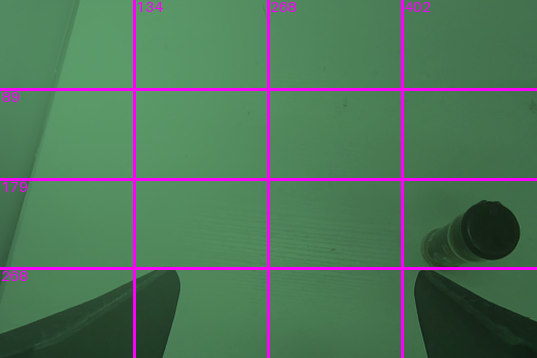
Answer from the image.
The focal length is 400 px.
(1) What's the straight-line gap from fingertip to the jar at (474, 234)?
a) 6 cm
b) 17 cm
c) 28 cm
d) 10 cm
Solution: b) 17 cm
